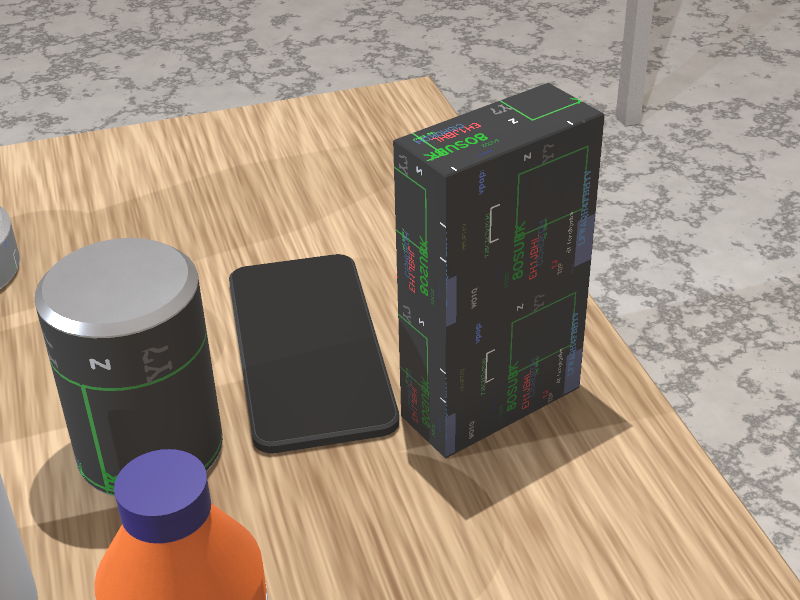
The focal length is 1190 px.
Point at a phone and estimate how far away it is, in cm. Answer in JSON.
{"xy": [310, 355], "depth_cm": 65.8}
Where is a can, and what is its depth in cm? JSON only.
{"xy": [129, 355], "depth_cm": 52.7}
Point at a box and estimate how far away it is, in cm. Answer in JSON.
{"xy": [494, 262], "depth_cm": 54.9}
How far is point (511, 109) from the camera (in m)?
0.55
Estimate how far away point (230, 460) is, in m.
0.61
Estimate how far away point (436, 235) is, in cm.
52.7
